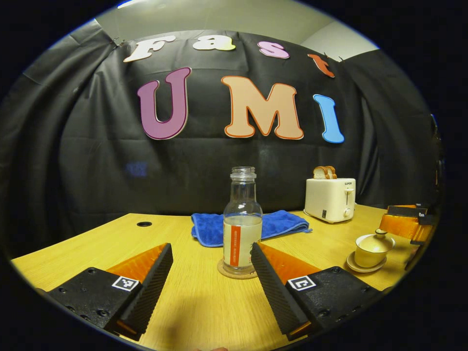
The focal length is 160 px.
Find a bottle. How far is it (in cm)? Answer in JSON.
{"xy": [243, 222], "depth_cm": 19.4}
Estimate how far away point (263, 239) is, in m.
0.34
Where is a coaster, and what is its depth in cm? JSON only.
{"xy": [225, 273], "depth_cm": 20.5}
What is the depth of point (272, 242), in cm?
31.7
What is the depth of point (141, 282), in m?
0.07
